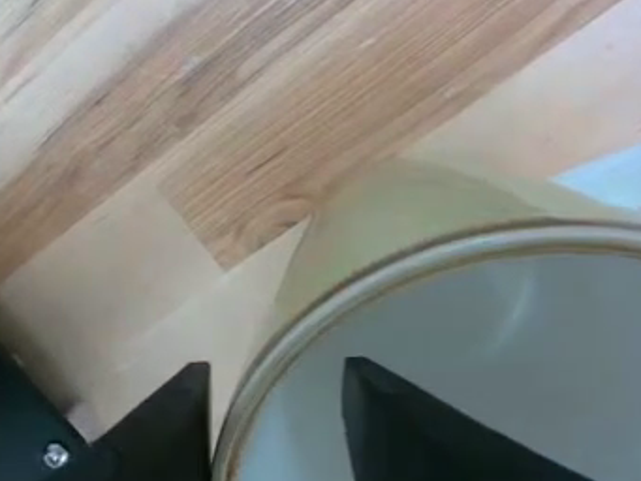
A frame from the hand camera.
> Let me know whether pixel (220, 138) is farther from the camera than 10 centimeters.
Yes.
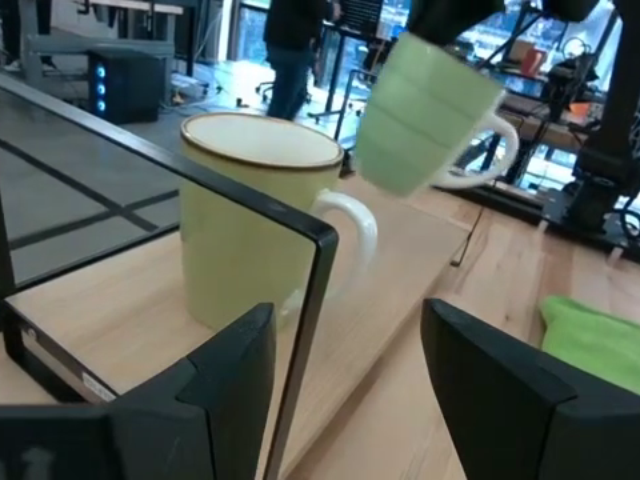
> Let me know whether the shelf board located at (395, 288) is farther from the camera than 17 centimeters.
Yes.
